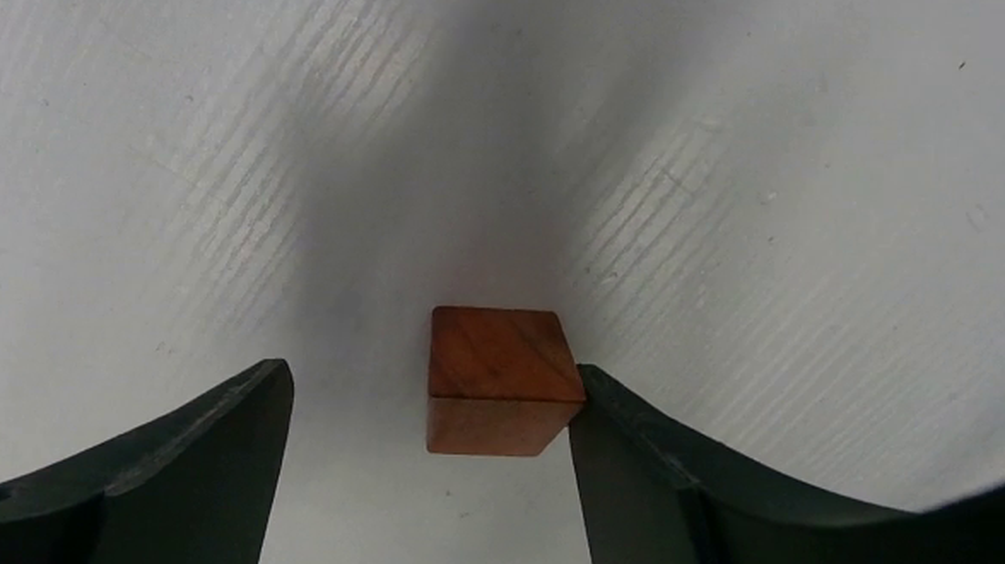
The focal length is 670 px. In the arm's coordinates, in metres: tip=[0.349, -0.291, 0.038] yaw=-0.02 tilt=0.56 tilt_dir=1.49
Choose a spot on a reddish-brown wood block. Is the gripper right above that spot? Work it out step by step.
Reddish-brown wood block: at (498, 376)
Spot straight below the gripper: (428, 377)
Gap right in the picture ≈ 0.015 m
Gap up in the picture ≈ 0.006 m
Picture right, in the arm's axes = (cos(yaw), sin(yaw)) = (cos(-0.02), sin(-0.02)) = (1.000, -0.020)
Picture up, in the arm's axes = (-sin(yaw), cos(yaw)) = (0.020, 1.000)
Move = gap right × picture right + gap up × picture up = 0.015 × (1.000, -0.020) + 0.006 × (0.020, 1.000) = (0.015, 0.006) m
Target = tip + move = (0.349, -0.291) + (0.015, 0.006) = (0.364, -0.285) m
Distance to move = √(0.015² + 0.006²) = 0.016 m
Lined up (within 0.02 m)? 0.016 < 0.02, so yes
